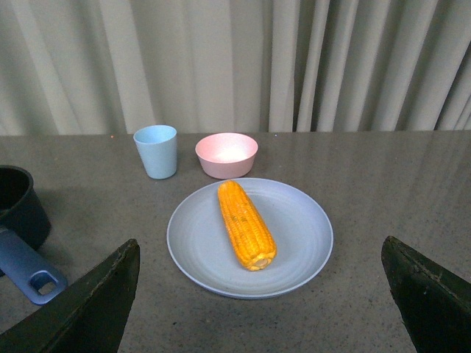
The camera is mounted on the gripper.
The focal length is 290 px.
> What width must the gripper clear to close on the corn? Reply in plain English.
The span of the corn from edge to edge is 4.7 cm.
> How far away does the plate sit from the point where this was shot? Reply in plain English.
Seen from the camera, the plate lies at a depth of 43.5 cm.
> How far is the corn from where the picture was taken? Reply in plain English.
The distance between the lens and the corn is 35.0 cm.
